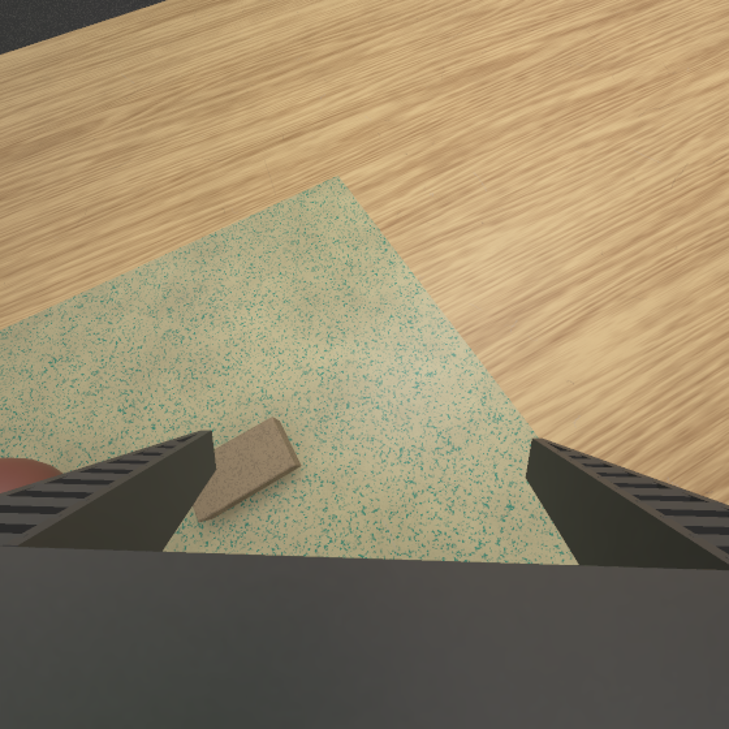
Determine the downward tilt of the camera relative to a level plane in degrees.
70°.

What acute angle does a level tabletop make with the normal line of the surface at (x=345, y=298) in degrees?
90°.

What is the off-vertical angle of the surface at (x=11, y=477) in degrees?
27°.

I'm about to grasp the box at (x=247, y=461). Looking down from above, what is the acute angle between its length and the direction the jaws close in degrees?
32°.

